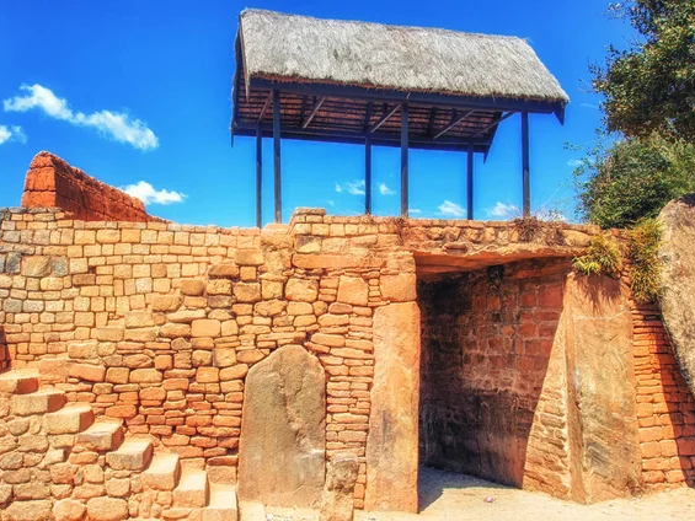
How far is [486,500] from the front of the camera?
780 cm

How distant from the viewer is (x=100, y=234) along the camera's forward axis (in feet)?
22.7

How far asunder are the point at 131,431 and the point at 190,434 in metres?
0.59

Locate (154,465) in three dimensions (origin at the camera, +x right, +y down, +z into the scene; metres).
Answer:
(-1.86, 1.98, 6.20)

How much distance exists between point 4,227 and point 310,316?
3.38 m

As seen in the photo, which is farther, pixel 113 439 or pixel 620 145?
pixel 620 145

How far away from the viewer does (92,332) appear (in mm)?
6788

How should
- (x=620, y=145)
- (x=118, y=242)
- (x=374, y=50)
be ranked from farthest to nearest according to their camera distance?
(x=620, y=145) → (x=374, y=50) → (x=118, y=242)

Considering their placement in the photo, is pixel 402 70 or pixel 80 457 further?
pixel 402 70

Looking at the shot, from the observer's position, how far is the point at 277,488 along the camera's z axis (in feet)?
22.0

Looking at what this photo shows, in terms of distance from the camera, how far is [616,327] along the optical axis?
26.1 ft

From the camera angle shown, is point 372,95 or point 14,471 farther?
point 372,95

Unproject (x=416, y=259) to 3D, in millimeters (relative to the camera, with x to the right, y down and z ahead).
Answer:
(831, -8, 7787)

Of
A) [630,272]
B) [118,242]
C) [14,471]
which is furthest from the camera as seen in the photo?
[630,272]

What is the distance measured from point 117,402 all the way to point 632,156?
37.8ft

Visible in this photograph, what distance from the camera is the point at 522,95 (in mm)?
9669

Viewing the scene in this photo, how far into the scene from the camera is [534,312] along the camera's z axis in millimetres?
8370

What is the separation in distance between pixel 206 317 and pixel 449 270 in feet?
12.4

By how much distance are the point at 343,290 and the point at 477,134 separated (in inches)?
228

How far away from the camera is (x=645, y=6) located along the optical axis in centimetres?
947

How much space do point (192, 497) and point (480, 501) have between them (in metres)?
3.62

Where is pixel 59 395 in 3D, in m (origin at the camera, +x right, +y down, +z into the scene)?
(-2.80, 1.31, 6.25)

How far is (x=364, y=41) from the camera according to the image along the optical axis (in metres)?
10.2
